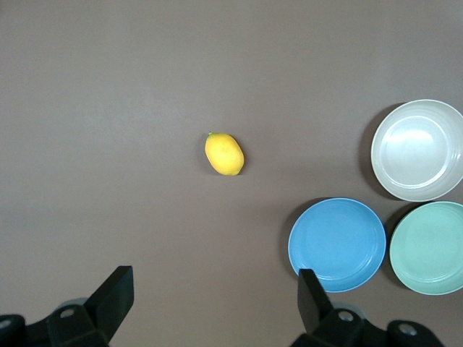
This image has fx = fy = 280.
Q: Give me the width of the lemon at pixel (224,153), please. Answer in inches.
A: 3 inches.
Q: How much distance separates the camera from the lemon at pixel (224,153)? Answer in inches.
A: 20 inches.
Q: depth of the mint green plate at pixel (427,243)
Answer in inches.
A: 23 inches.
